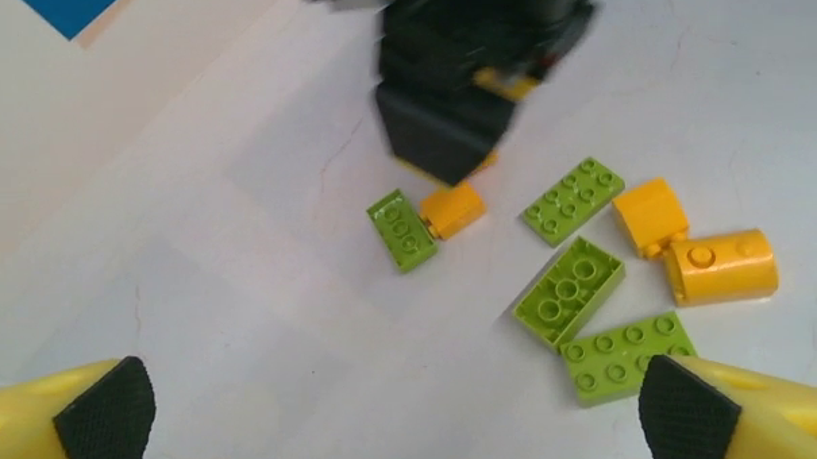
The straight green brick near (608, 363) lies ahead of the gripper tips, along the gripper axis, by 5.6 inches.
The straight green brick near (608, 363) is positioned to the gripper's right.
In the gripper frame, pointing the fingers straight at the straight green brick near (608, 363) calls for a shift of 4.5 inches right and 5.3 inches down.
